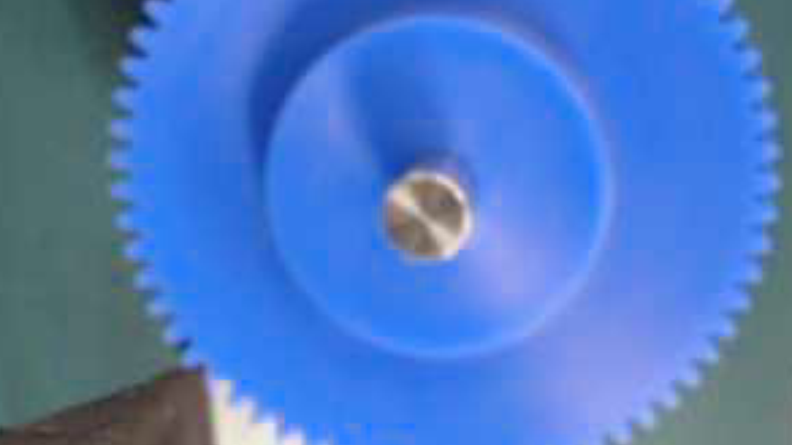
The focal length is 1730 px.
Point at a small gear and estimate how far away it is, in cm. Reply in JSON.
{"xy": [446, 153], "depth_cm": 24.9}
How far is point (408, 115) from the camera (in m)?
0.248
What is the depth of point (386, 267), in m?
0.254
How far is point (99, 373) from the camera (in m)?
0.329
